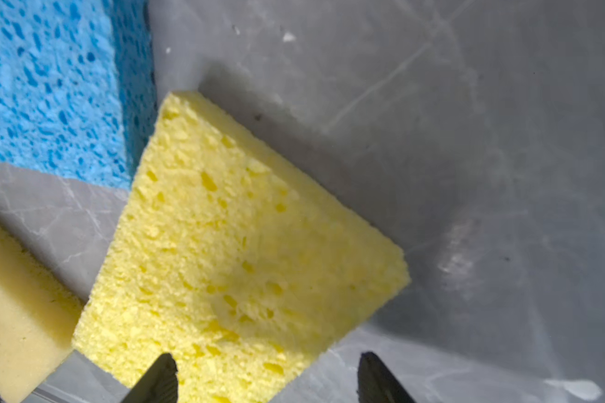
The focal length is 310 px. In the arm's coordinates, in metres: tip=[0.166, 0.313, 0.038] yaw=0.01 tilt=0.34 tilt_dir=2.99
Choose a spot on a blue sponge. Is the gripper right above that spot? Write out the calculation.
Blue sponge: at (26, 43)
Spot straight below the gripper: (270, 350)
Error right in the picture ≈ -0.071 m
Error up in the picture ≈ 0.084 m
Picture right, in the arm's axes = (cos(yaw), sin(yaw)) = (cos(0.01), sin(0.01)) = (1.000, 0.010)
Picture up, in the arm's axes = (-sin(yaw), cos(yaw)) = (-0.010, 1.000)
Move = error right * picture right + error up * picture up = -0.071 * (1.000, 0.010) + 0.084 * (-0.010, 1.000) = (-0.072, 0.083) m
Target = tip + move = (0.166, 0.313) + (-0.072, 0.083) = (0.094, 0.396) m
Length of the move = sqrt((-0.072)^2 + 0.083^2) = 0.110 m
Lined up (within 0.02 m)? 0.110 >= 0.02, so no
